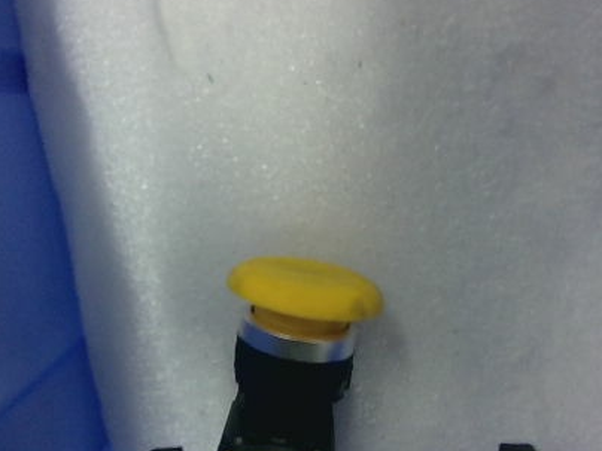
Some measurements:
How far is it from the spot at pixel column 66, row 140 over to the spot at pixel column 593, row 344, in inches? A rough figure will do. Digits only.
6
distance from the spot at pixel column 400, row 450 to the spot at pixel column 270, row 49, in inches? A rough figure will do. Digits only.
5
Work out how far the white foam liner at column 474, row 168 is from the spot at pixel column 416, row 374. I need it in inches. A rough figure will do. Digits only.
2
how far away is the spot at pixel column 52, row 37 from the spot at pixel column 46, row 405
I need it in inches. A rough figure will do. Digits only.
4
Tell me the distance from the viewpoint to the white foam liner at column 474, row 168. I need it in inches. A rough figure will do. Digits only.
7
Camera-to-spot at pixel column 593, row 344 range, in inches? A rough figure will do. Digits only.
8
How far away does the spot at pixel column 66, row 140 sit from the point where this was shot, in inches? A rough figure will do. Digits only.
7
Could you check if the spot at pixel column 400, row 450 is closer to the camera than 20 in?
yep
